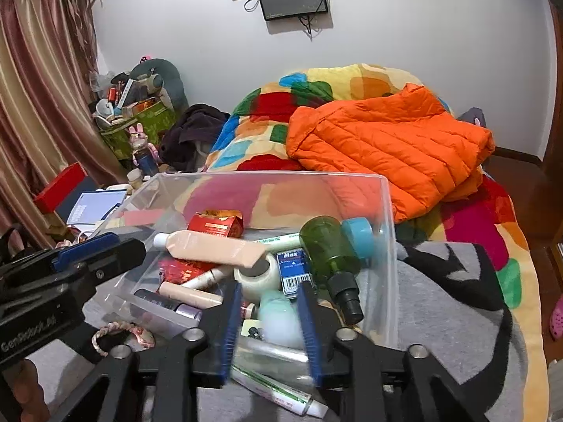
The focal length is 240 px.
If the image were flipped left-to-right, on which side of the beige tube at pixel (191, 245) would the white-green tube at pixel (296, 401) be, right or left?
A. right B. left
B
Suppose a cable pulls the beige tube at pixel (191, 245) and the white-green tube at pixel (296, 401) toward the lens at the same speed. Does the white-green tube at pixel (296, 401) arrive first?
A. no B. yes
B
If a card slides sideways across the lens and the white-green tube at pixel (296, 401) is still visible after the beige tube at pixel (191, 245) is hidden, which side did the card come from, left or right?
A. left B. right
A
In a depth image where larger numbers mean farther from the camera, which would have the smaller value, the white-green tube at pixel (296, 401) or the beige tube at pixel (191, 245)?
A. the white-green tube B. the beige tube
A
